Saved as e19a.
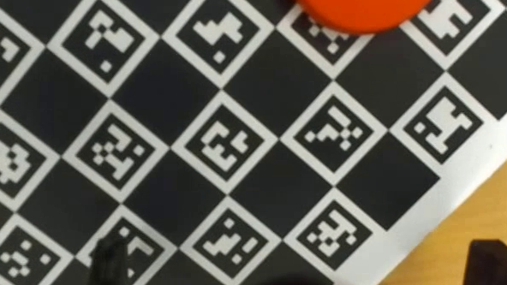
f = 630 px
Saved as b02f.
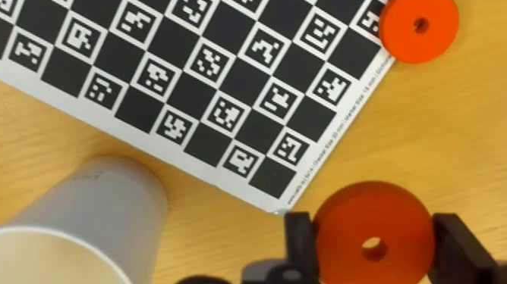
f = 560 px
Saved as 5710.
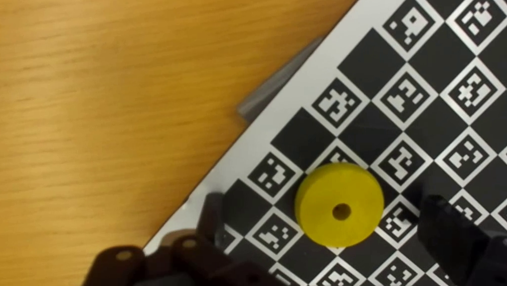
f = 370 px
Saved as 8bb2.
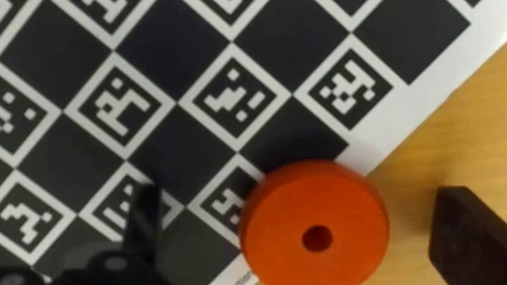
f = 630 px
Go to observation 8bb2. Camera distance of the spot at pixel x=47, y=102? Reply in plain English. About 0.149m.
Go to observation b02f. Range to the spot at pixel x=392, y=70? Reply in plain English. Close to 0.288m.
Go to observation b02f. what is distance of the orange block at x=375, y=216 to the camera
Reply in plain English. Around 0.160m.
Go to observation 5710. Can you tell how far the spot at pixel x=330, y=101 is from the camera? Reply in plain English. Around 0.149m.
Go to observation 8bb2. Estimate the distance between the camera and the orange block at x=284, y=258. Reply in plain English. Its depth is about 0.159m.
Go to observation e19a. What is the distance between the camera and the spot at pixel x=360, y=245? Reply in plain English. The depth is 0.175m.
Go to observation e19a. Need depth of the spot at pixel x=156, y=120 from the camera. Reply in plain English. It's 0.159m away.
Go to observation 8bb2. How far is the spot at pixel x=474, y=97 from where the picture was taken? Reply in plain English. 0.167m, roughly.
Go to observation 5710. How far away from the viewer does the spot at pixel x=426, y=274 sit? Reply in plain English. Maybe 0.173m.
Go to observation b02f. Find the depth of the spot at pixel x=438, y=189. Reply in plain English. The spot at pixel x=438, y=189 sits about 0.311m away.
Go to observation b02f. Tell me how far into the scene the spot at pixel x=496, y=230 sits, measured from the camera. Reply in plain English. Around 0.318m.
